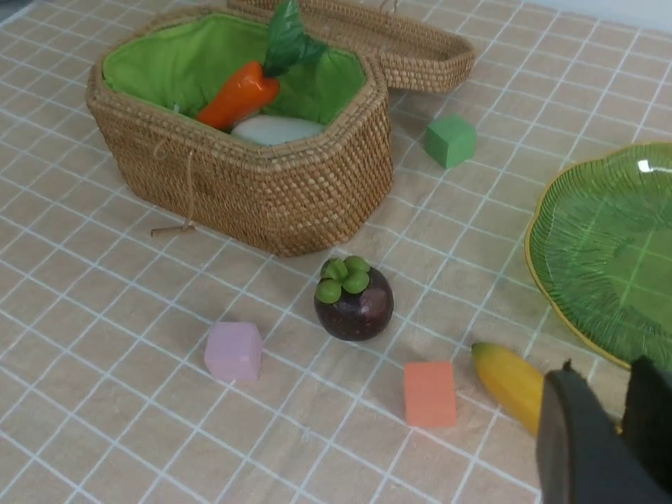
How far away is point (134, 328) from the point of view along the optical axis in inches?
22.04

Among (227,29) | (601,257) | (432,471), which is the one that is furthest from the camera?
(227,29)

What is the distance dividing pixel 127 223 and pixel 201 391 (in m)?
0.218

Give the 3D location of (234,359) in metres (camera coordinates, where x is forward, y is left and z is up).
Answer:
(0.489, 0.078, -0.083)

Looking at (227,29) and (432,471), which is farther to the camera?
(227,29)

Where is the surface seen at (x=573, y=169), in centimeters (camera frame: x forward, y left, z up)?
(55.4, -20.9, 7.2)

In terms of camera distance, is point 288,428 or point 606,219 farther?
point 606,219

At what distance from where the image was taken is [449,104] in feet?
2.300

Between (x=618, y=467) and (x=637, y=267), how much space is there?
502mm

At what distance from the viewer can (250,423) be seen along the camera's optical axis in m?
0.488

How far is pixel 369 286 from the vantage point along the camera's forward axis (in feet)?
1.610

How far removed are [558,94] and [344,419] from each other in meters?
0.436

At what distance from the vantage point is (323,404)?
0.489 metres

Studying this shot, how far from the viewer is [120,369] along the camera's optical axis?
535 mm

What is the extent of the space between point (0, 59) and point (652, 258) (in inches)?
33.04

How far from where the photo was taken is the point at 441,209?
1.976 ft

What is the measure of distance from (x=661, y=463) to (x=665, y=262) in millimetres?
497

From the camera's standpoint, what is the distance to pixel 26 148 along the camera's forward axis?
2.435ft

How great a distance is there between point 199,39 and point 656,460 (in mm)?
627

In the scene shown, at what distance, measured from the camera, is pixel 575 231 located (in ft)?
1.811

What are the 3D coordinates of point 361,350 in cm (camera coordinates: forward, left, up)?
(51.5, -2.1, -8.0)

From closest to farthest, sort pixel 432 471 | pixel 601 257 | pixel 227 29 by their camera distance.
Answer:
pixel 432 471 → pixel 601 257 → pixel 227 29
